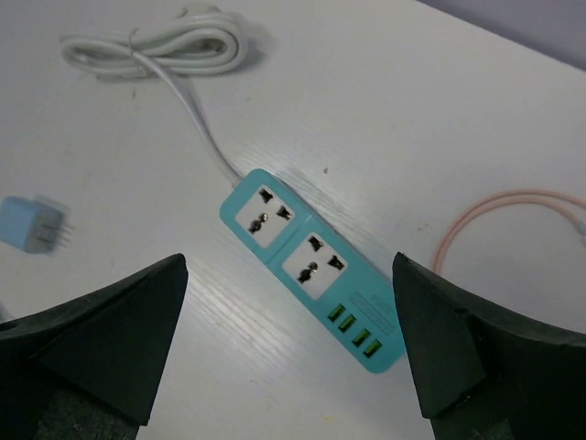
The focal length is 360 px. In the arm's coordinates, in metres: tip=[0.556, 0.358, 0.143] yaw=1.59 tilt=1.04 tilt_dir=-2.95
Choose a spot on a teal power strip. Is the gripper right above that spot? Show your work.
Teal power strip: at (336, 283)
Going straight down, the gripper lands at: (332, 264)
Offset right in the image ≈ 0.003 m
Offset up in the image ≈ -0.012 m
Image right, in the arm's axes = (cos(yaw), sin(yaw)) = (cos(1.59), sin(1.59)) = (-0.019, 1.000)
Image up, in the arm's axes = (-sin(yaw), cos(yaw)) = (-1.000, -0.019)
Move = offset right · image right + offset up · image up = 0.003 · (-0.019, 1.000) + (-0.012) · (-1.000, -0.019) = (0.012, 0.003) m
New position = tip + move = (0.556, 0.358) + (0.012, 0.003) = (0.568, 0.361) m
Length of the move = √(0.012² + 0.003²) = 0.012 m
Lined up (within 0.02 m)? 0.012 < 0.02, so yes
